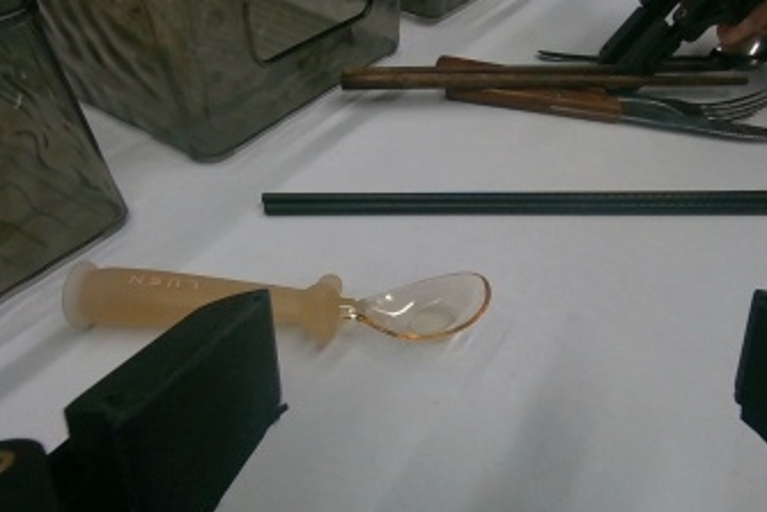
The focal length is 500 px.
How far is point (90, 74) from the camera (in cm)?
21.0
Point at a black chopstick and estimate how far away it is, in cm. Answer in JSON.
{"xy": [577, 203], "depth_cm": 22.0}
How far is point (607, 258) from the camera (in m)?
0.204
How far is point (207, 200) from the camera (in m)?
0.198
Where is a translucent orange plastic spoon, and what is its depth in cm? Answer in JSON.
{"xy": [125, 297], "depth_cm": 14.8}
